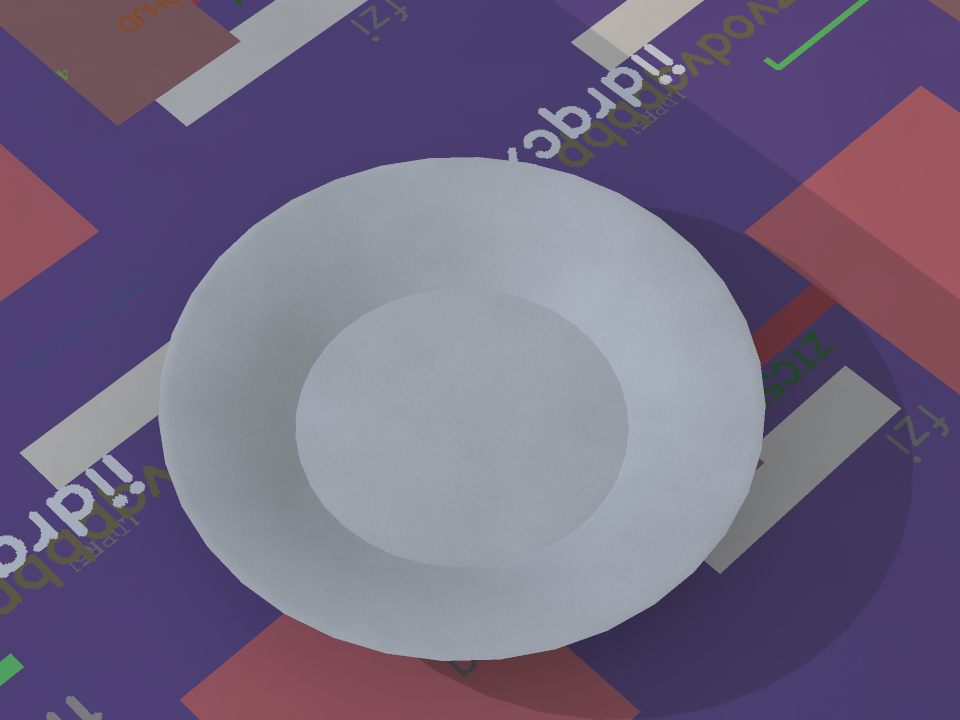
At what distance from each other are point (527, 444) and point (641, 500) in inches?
1.39

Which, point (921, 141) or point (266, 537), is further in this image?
point (921, 141)

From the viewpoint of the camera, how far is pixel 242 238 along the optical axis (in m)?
0.625

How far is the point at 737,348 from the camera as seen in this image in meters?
0.606

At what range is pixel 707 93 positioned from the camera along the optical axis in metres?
0.681

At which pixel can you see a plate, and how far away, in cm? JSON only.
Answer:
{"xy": [461, 409], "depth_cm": 61.2}

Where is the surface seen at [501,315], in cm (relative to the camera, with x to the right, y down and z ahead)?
(0.6, -1.2, 62.9)

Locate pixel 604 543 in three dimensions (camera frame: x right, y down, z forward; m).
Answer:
(0.031, 0.046, 0.583)

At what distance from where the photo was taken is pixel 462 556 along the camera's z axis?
58.6 cm

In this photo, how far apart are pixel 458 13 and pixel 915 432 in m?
0.193

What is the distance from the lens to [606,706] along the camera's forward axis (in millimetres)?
567

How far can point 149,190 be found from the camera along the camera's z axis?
2.160 feet

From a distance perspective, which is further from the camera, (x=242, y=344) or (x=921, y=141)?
(x=921, y=141)

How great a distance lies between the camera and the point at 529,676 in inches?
22.50

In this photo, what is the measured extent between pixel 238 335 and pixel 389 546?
72 millimetres

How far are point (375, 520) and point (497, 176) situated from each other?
0.108m

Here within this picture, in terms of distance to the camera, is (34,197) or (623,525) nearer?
(623,525)

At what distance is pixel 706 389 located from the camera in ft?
1.981
